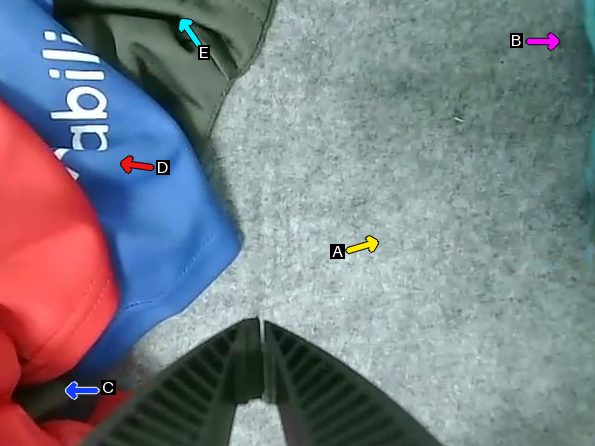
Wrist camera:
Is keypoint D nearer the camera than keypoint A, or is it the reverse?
keypoint D
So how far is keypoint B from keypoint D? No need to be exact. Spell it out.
seventeen centimetres
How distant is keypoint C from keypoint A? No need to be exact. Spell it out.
fourteen centimetres
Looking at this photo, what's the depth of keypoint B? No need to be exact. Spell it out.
twenty-one centimetres
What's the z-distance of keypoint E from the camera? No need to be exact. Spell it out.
twenty centimetres
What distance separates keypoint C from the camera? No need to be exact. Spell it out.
twenty-two centimetres
